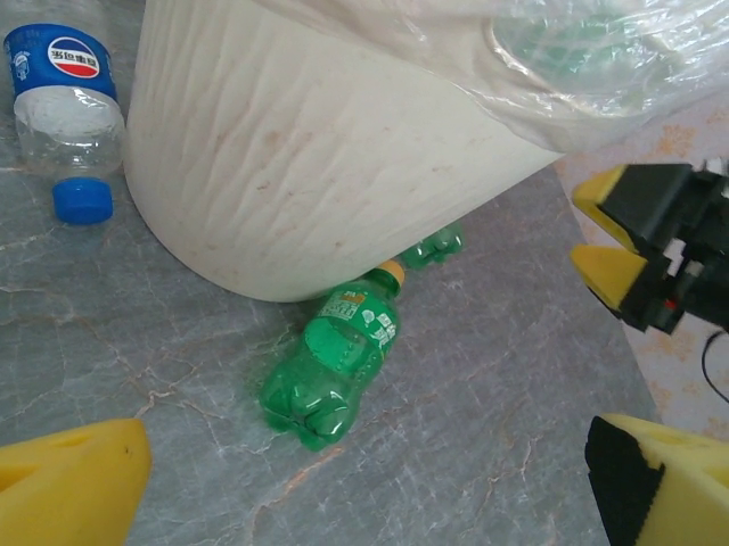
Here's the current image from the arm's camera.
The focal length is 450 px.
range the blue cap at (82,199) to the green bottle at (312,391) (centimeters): 18
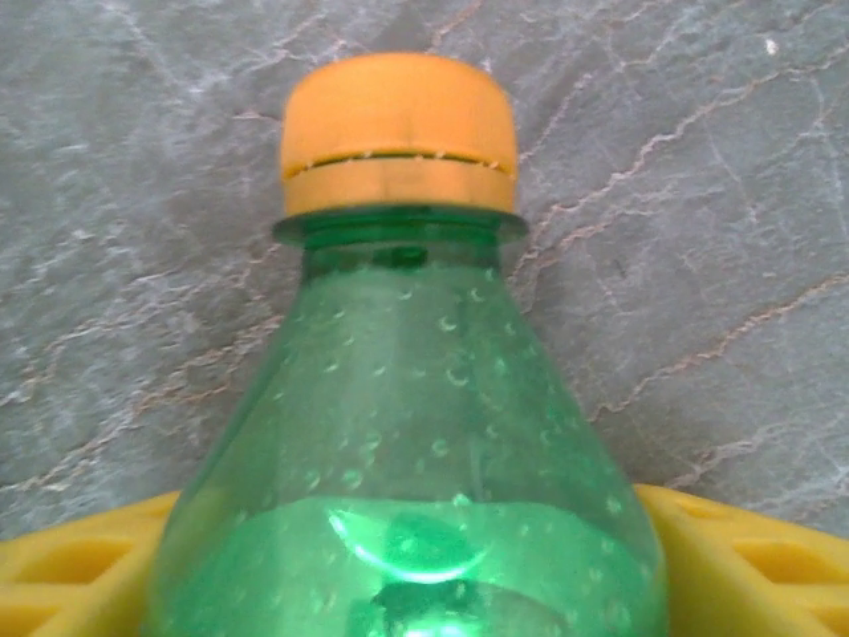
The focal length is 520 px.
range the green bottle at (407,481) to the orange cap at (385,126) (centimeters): 4
